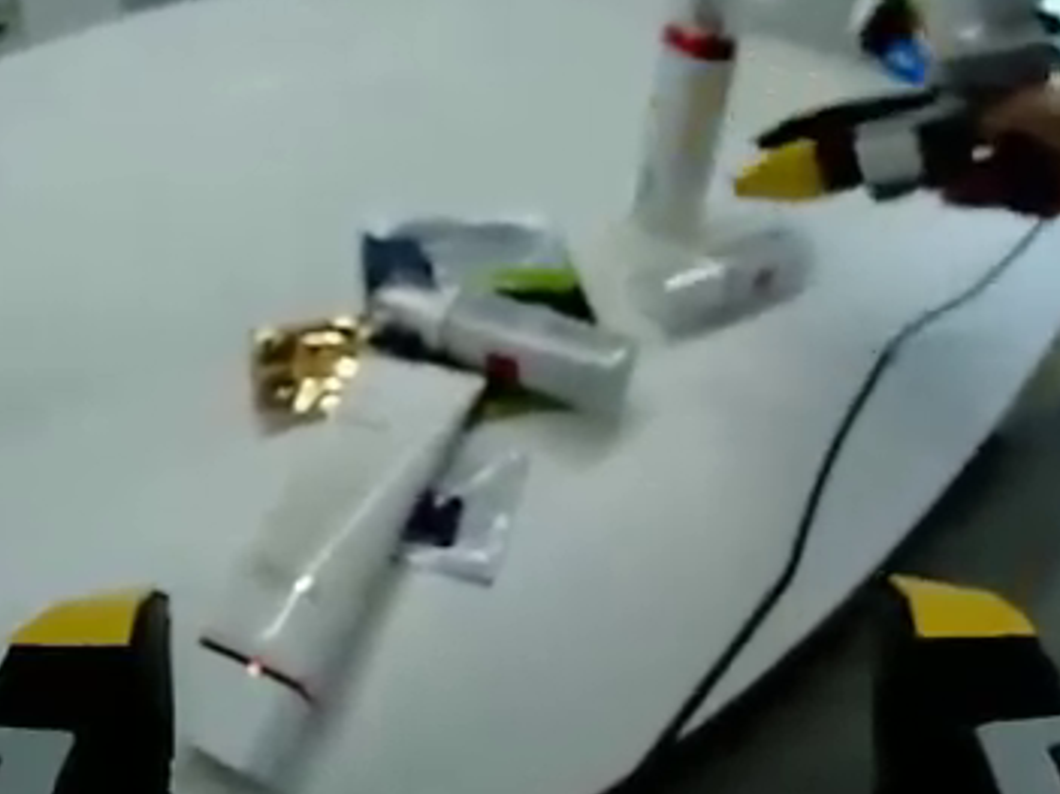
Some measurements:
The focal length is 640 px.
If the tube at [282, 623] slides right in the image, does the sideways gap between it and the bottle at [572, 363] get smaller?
Yes.
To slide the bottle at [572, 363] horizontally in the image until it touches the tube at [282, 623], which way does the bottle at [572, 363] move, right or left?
Left.
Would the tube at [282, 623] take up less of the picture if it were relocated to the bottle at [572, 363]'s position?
Yes.
